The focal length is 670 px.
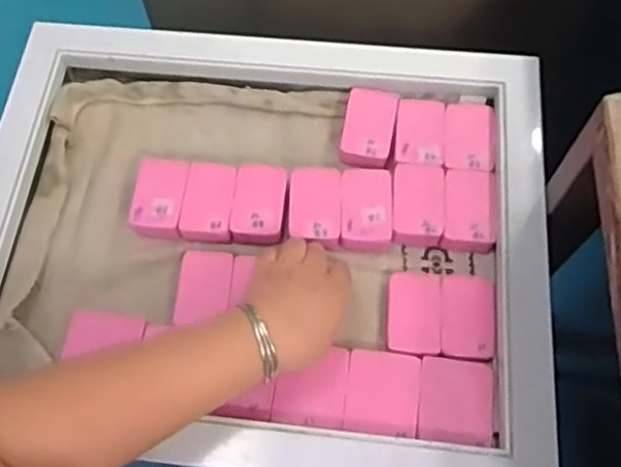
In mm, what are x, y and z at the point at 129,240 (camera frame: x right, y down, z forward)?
(-169, 6, 611)

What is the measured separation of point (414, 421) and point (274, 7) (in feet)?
1.989

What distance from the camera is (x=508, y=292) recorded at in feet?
1.832

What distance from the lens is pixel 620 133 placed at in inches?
17.42

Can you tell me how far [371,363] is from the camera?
1.823 feet

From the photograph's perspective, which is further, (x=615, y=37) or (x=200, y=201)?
(x=615, y=37)

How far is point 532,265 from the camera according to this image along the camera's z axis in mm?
563

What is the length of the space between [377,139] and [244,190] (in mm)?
136

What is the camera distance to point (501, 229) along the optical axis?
0.585 meters

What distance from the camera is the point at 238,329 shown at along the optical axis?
458 mm

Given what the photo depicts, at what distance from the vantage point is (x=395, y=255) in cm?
60.9

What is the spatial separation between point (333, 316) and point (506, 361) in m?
0.147

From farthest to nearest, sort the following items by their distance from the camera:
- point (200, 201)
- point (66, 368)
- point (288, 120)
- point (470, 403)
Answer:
1. point (288, 120)
2. point (200, 201)
3. point (470, 403)
4. point (66, 368)

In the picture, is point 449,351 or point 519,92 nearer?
point 449,351

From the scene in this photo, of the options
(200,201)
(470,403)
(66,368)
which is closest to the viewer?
(66,368)

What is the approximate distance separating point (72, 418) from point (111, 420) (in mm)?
25

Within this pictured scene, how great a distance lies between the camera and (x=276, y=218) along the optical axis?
0.597m

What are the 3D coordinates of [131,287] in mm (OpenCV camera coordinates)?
(-162, 49, 594)

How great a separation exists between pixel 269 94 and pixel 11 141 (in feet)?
0.824

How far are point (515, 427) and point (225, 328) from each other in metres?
0.234

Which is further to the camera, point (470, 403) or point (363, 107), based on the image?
point (363, 107)

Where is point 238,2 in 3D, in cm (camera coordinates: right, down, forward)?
(-9.9, -31.9, 91.1)

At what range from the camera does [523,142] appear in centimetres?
61.5
